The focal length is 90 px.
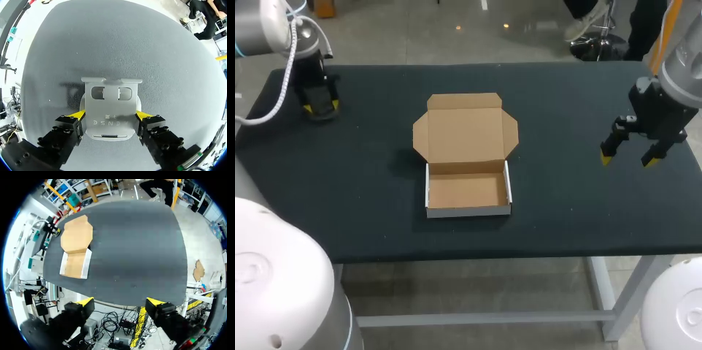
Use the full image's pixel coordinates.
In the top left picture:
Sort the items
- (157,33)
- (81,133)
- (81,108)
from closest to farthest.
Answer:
(81,133)
(81,108)
(157,33)

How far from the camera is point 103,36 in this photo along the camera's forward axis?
0.420 ft

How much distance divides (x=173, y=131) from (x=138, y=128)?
0.14 m

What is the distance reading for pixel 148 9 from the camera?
0.13m

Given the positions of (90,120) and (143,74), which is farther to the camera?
(143,74)

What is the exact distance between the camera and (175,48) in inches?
5.42

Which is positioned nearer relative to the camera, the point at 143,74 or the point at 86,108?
the point at 86,108

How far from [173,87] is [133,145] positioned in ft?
0.45

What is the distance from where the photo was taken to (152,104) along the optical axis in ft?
0.45

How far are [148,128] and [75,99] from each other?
112 millimetres

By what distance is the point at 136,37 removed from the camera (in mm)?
132

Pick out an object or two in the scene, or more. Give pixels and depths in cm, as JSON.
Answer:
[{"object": "metal phone stand", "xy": [111, 105], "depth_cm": 9.6}]

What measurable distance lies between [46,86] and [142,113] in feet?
0.53

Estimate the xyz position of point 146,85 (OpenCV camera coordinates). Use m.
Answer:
(0.054, 0.001, 0.135)

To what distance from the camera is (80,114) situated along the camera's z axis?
91 mm

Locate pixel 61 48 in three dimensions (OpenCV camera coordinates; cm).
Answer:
(-9.4, -6.4, 12.4)

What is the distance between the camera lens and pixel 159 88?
13.7 centimetres

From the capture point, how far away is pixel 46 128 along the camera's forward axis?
126 millimetres
